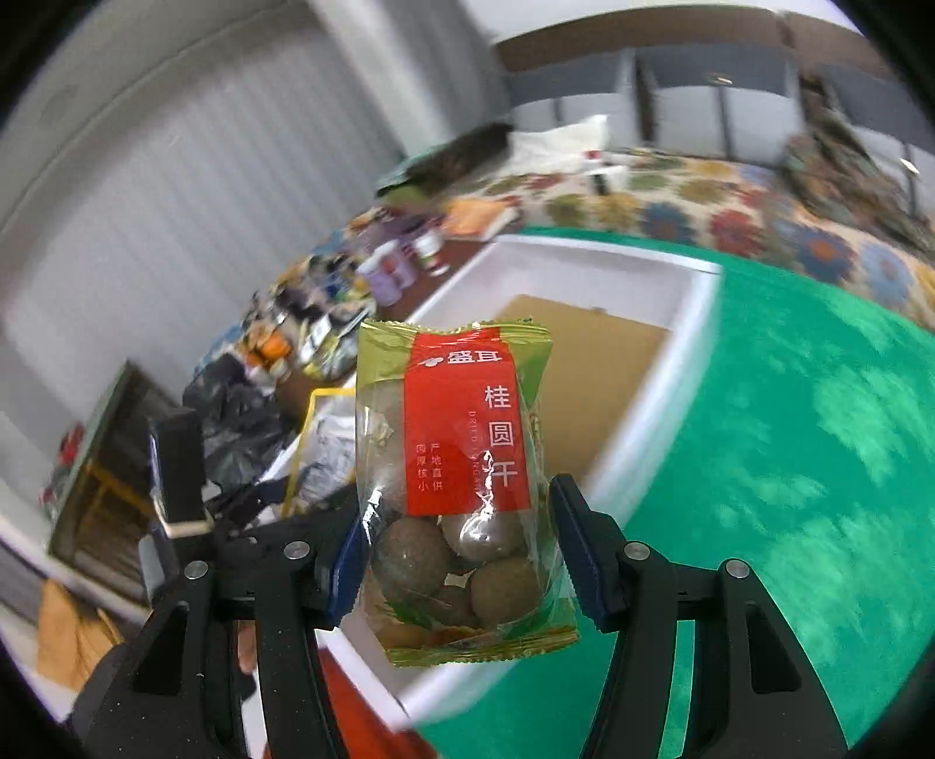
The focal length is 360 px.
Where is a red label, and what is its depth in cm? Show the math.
Location: (462, 425)
Opposite edges: (404, 425), (520, 417)
Size in pixels = √((520 - 404)² + (425 - 417)²) = 116 px
Physical size ≈ 3.4 cm
Distance = focal length × physical size / size in pixels = 360 × 3.4 / 116 = 10.6 cm
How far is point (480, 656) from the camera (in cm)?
9.4
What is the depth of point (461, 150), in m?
1.340
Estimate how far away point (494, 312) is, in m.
0.528
